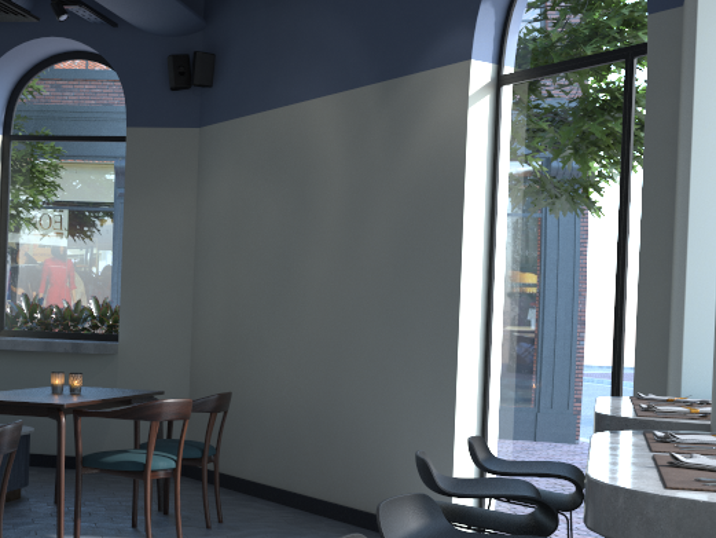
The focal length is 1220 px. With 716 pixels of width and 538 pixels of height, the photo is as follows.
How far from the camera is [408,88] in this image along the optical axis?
715 cm

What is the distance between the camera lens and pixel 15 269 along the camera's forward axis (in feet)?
33.6

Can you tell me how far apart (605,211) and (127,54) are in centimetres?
486

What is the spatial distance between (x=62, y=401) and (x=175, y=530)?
42.4 inches

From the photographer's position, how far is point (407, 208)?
7091 millimetres

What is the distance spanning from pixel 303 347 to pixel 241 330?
2.85ft

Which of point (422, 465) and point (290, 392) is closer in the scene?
point (422, 465)

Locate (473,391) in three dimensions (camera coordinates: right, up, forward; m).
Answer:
(0.64, -0.67, 6.67)

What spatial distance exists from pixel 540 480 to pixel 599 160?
66.0 inches

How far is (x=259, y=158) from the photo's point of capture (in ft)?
28.3

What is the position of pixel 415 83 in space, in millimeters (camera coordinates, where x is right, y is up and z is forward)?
(334, 1066, 7101)

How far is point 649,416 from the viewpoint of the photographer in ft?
10.8

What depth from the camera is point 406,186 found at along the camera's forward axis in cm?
712

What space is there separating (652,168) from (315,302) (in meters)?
2.93

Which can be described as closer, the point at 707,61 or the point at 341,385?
the point at 707,61

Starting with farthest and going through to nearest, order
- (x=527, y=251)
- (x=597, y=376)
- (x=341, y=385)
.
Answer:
(x=341, y=385)
(x=527, y=251)
(x=597, y=376)

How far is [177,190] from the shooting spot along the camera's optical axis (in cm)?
946

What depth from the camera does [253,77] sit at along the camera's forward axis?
8.76 m

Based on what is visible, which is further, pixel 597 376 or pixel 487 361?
pixel 487 361

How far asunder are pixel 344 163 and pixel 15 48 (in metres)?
3.56

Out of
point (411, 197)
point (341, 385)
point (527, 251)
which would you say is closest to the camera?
point (527, 251)

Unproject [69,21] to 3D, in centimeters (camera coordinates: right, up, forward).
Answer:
(-226, 194, 971)

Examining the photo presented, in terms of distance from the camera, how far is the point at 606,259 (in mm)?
6021
